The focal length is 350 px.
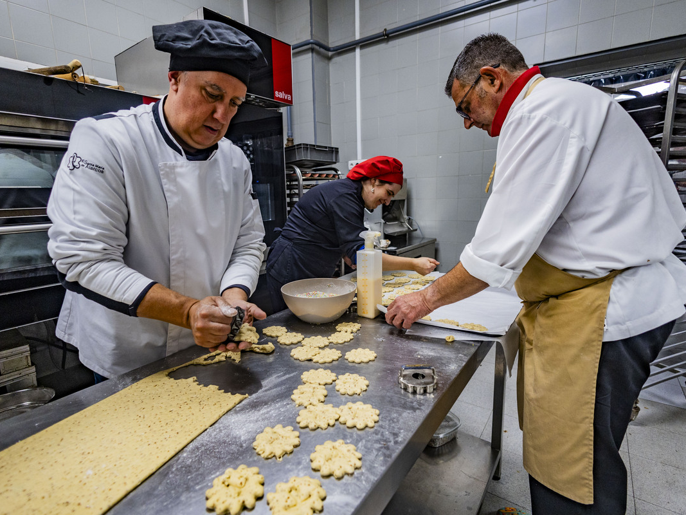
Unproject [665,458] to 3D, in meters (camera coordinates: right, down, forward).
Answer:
(1.91, 1.19, 2.11)

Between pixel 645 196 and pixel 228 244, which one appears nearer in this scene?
pixel 645 196

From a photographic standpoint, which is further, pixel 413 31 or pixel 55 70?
pixel 413 31

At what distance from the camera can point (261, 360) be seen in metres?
1.17

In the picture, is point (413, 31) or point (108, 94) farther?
point (413, 31)

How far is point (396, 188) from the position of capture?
91.1 inches

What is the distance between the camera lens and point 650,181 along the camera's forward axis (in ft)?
3.49

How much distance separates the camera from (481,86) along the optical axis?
4.34 feet

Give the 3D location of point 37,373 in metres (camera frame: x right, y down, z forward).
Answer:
(-1.73, 0.66, 1.96)

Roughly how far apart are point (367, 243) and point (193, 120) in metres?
0.80

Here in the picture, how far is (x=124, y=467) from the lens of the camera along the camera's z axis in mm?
703

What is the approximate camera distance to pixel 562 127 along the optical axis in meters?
1.02

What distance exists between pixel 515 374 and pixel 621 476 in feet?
6.87

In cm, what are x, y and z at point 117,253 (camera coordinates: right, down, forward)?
(-70, -1, 108)

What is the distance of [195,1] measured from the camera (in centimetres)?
358

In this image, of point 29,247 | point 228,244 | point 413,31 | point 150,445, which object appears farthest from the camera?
point 413,31

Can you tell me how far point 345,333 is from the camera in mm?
1372

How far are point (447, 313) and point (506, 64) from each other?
3.37ft

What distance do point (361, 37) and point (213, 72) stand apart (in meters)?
4.13

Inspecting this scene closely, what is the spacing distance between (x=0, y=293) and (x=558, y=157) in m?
2.57

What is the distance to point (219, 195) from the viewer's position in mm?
1364

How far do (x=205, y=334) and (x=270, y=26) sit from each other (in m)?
4.85

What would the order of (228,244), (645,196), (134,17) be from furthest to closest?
(134,17) > (228,244) > (645,196)
